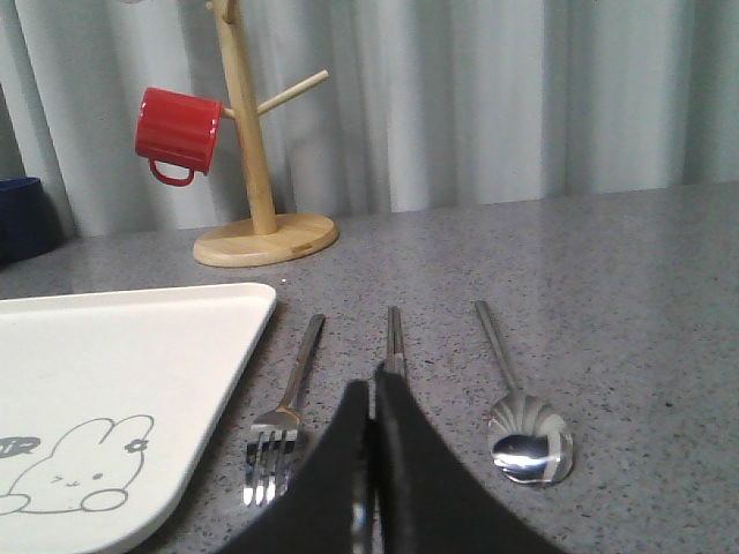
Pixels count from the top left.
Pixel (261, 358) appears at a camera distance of 366 millimetres.
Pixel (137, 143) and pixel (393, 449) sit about 497 millimetres from each other.
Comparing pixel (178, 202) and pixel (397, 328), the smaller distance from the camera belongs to pixel (397, 328).
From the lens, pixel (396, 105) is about 620 millimetres away.
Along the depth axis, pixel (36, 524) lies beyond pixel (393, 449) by 159 millimetres.
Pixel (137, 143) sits 515 millimetres from the camera.
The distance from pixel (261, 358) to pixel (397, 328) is 92 millimetres.
